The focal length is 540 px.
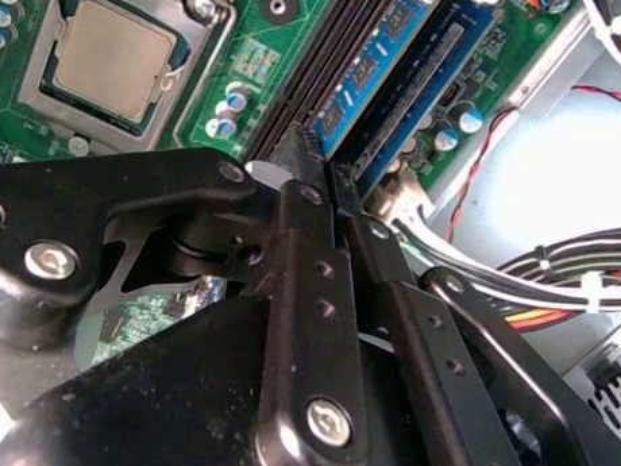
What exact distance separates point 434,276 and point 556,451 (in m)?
0.043

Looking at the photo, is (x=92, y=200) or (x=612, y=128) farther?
(x=612, y=128)

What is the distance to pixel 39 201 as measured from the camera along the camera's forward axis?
81 mm

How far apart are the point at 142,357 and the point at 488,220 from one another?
0.596 feet

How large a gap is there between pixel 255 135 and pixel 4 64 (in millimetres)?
83

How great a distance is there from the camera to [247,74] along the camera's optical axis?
16.8cm

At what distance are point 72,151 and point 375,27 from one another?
0.356 ft

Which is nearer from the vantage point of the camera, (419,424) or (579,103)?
(419,424)

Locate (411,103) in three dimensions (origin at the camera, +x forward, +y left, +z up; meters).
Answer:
(0.154, -0.029, 0.037)

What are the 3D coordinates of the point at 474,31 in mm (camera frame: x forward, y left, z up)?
(141, -43, 53)

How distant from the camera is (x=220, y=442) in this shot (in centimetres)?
6.6

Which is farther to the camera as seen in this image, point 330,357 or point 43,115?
point 43,115

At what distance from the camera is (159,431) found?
0.209 ft

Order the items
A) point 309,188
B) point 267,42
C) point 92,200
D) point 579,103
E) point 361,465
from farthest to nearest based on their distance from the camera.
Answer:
point 579,103 → point 267,42 → point 309,188 → point 92,200 → point 361,465

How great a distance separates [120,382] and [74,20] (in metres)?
0.124

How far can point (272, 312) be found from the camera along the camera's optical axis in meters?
0.089

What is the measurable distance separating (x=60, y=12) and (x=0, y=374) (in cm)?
11.9

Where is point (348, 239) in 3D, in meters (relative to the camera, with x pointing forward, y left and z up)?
(0.127, -0.009, -0.001)

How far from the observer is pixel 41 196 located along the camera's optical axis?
82mm

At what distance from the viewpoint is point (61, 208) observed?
0.083 metres

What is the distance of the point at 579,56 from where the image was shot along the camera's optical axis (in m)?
0.180

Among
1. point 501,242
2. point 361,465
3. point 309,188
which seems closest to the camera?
point 361,465

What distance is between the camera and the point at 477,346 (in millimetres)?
115
